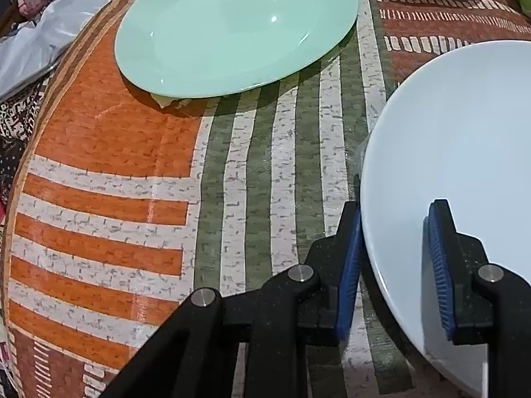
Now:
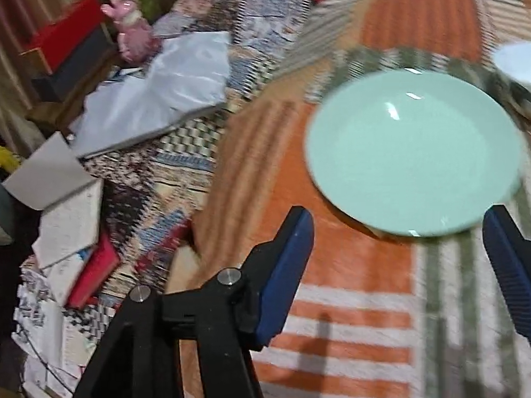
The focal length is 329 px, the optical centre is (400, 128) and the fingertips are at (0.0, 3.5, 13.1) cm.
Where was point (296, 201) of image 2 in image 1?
[98, 82]
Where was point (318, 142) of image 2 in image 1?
[131, 20]
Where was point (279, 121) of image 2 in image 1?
[110, 13]
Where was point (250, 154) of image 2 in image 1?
[76, 47]
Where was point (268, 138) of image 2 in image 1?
[95, 30]
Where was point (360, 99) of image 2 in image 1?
out of view
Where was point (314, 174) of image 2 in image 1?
[116, 50]
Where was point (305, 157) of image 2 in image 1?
[115, 38]
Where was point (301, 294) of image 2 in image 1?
[68, 179]
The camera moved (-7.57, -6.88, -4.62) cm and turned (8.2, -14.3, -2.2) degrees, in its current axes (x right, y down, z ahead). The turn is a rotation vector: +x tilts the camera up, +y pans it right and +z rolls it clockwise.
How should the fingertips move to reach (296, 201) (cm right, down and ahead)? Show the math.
In image 1: (98, 82)
Lens distortion: too large to triangulate
Depth ≈ 23.6 cm
Right of the camera ≈ -7.8 cm
Down from the camera ≈ 5.5 cm
From the fingertips = (right, down, depth) - fingertips = (-7.8, 5.5, 23.6) - (0.0, 3.5, 13.1) = (-7.8, 2.0, 10.5) cm
Is that point where the fingertips would close? no
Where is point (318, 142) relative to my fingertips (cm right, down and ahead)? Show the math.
In image 1: (131, 20)
Lens distortion: too large to triangulate
Depth ≈ 27.4 cm
Right of the camera ≈ -7.0 cm
Down from the camera ≈ 1.1 cm
From the fingertips = (right, down, depth) - fingertips = (-7.0, 1.1, 27.4) - (0.0, 3.5, 13.1) = (-7.0, -2.4, 14.3) cm
Is that point where the fingertips would close? no
